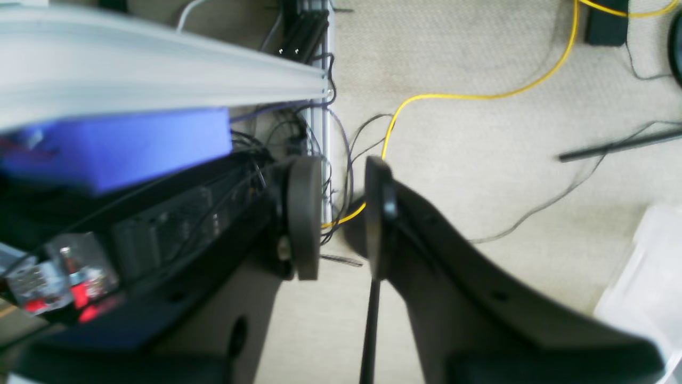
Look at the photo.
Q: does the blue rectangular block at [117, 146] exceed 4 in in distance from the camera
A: Yes.
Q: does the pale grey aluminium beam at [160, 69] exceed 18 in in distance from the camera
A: No.
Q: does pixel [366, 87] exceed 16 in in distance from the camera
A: Yes.
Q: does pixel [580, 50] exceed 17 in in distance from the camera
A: Yes.
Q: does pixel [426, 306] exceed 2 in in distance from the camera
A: Yes.
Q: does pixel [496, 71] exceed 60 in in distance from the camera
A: No.
